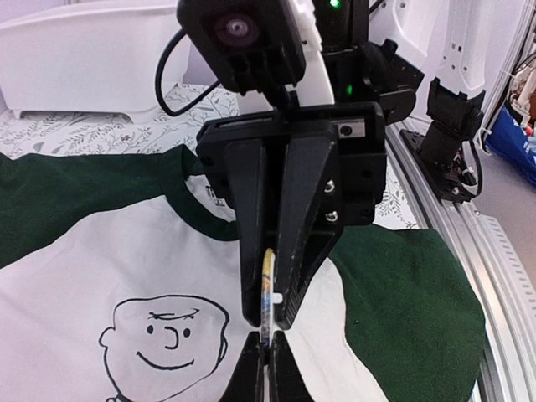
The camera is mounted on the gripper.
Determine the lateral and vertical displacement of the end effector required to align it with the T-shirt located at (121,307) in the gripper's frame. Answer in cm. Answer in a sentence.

The gripper should go 10.4 centimeters to the left and 6.0 centimeters down.

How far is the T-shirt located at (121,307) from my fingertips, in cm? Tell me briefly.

About 13.7 centimeters from the T-shirt.

